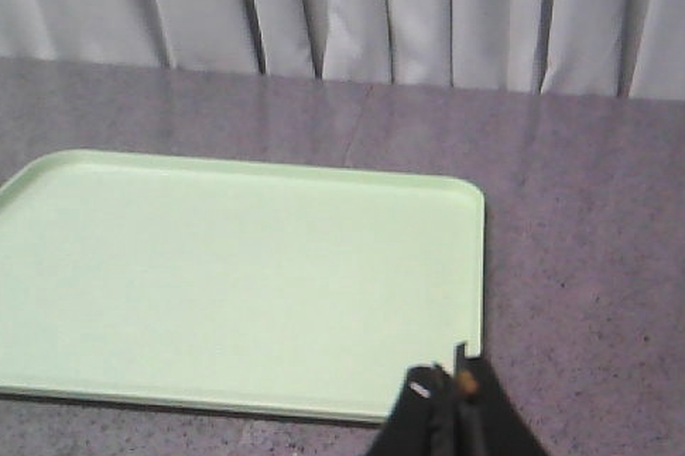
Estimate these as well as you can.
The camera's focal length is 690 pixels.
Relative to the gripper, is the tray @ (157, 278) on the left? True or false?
true
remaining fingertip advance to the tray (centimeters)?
about 33.2 centimetres
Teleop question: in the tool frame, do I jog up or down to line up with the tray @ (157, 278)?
down
